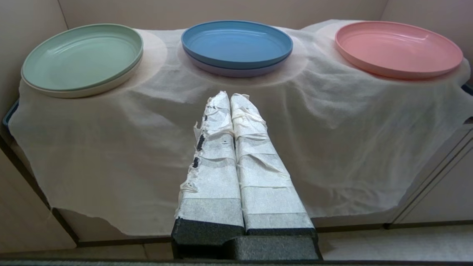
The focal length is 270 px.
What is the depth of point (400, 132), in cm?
45.5
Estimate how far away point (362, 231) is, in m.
0.729
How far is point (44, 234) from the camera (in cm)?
63.0
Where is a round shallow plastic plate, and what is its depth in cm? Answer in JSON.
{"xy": [235, 44], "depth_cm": 50.8}
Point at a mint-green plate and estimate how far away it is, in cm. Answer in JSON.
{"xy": [83, 58], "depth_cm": 47.2}
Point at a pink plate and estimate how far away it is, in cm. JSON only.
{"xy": [398, 50], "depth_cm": 49.9}
